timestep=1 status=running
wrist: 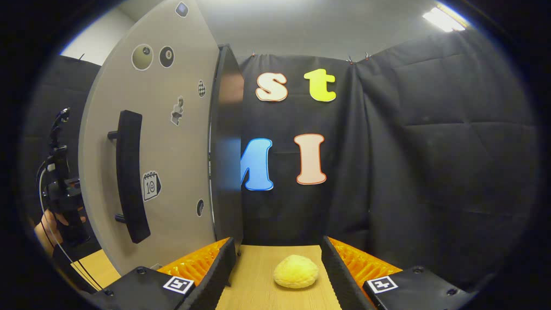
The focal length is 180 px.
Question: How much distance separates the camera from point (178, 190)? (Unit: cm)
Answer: 26 centimeters

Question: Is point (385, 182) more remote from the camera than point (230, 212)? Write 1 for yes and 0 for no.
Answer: 1

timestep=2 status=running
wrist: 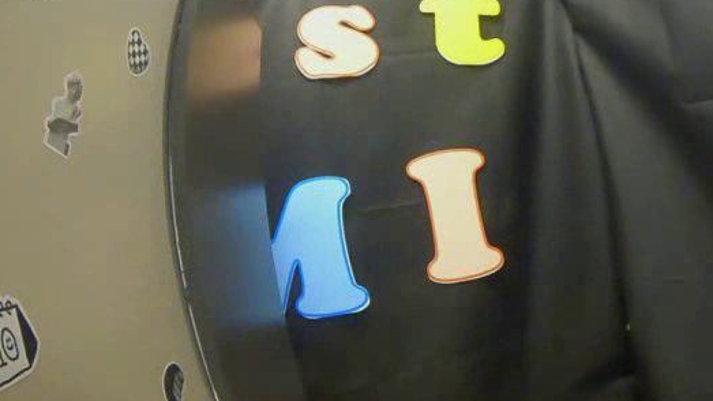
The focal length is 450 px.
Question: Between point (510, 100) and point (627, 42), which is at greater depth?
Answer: Point (510, 100)

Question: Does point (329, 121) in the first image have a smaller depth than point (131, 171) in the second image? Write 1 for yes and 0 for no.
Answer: 0

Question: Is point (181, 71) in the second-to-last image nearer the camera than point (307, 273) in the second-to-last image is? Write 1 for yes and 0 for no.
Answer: 1

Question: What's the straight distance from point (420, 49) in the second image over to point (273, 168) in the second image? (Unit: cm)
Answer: 41 centimeters

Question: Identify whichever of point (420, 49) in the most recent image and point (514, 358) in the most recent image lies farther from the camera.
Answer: Point (420, 49) in the most recent image

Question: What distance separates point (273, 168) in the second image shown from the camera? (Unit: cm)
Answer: 84 centimeters

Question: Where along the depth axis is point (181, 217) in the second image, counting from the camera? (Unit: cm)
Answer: 37 centimeters

